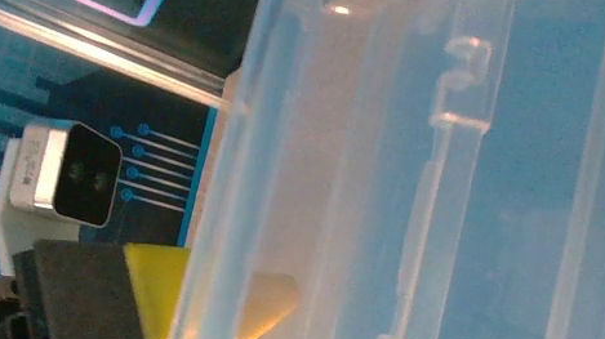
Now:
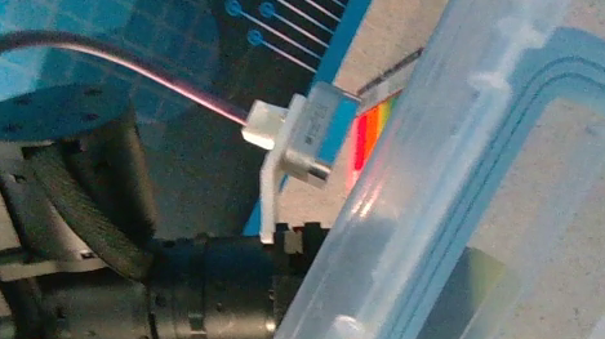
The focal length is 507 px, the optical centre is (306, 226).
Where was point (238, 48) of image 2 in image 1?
[114, 205]
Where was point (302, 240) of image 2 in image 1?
moved
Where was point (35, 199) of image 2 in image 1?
moved
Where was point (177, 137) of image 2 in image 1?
hidden
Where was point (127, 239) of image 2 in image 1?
moved
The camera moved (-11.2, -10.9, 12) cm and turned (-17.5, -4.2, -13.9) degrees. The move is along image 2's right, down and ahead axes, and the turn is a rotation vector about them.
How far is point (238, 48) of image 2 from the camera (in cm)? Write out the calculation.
In image 1: (114, 205)
Lens distortion: small
With the camera's turn undone = (114, 205) rotated by (17.5, 4.2, 13.9) degrees = (173, 2)
Disparity in x = 173 − 238 = -65 px
Pixels from centre = 173 − 306 = -133 px
Depth = (focal length × move right − pixels from centre × move ahead) ÷ disparity = (507 × (-11.2) − (-133) × 12) ÷ (-65) = (-5678.4 − (-1596)) ÷ (-65) = -4082.4 ÷ (-65) = 62.8 cm
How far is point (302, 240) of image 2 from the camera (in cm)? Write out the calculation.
In image 1: it moved, so can't triangulate
Depth by eye ≈ 23.7 cm
